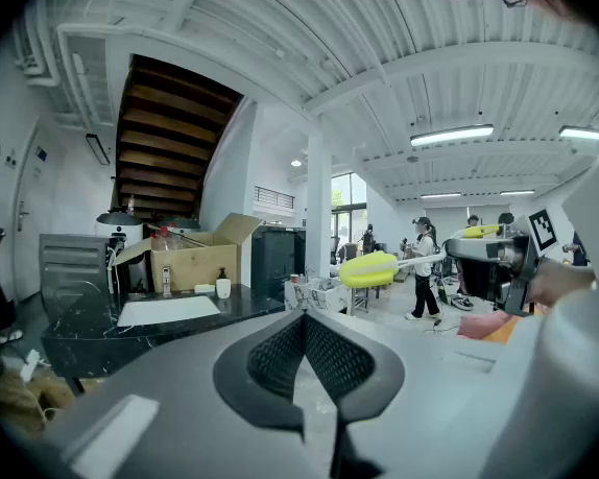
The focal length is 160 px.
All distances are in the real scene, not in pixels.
Input: What's the length of the vector from point (x=381, y=105) to point (x=311, y=296)? Use a full sentence.
Output: From point (x=381, y=105) to point (x=311, y=296) it is 7.9 ft.
Input: quick q: point (x=217, y=166) farther from cam than point (x=311, y=296)? Yes or no?
Output: yes
Input: depth check: point (x=436, y=312) vs point (x=401, y=144), which is farther
Use a full sentence.
Output: Of point (x=436, y=312) and point (x=401, y=144), the camera is farther from point (x=401, y=144).
